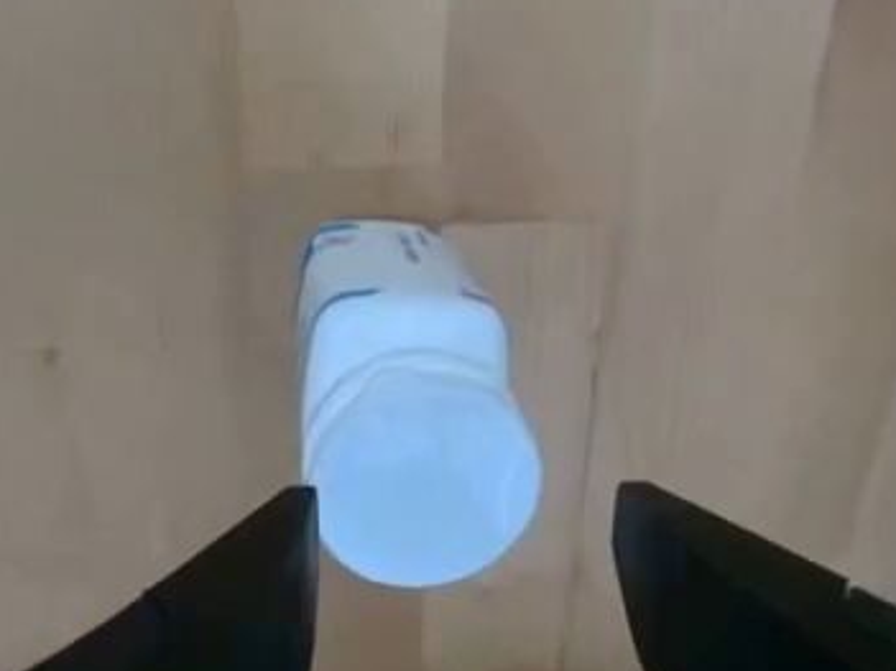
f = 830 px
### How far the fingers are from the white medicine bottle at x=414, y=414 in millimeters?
26 millimeters

